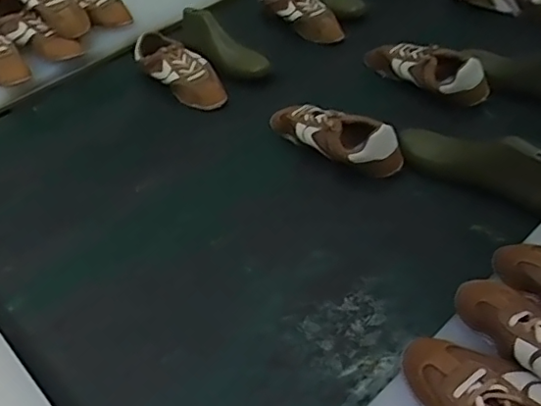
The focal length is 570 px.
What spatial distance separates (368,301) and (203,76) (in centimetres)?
52.7

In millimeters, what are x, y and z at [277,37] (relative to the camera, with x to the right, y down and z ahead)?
(16, -364, 1253)

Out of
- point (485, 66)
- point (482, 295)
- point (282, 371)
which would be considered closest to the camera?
point (482, 295)

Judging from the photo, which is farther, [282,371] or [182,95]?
[182,95]

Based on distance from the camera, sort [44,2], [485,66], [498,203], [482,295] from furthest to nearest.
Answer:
[44,2] > [485,66] > [498,203] > [482,295]

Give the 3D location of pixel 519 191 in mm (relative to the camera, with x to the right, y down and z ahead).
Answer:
(369, -17, 842)

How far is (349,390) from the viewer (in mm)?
629

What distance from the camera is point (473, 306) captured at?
0.580 m

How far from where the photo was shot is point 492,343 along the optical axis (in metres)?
0.573

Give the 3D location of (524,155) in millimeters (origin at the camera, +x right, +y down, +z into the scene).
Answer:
(341, -64, 762)

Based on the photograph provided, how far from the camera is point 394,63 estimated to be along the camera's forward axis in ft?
3.342

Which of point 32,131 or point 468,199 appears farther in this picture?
point 32,131

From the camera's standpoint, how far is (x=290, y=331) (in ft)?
2.291

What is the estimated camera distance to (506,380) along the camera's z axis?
526 mm

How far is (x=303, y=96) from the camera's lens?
4.265 feet

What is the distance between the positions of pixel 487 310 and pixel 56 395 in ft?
1.535

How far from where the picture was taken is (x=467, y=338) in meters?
0.595

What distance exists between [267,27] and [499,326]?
2.959 ft

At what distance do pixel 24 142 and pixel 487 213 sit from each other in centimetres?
83.7

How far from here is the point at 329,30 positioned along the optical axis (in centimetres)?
118.4

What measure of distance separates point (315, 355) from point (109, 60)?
74.5 centimetres

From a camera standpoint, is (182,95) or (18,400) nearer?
(18,400)

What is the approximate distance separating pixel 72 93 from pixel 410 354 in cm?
83.4
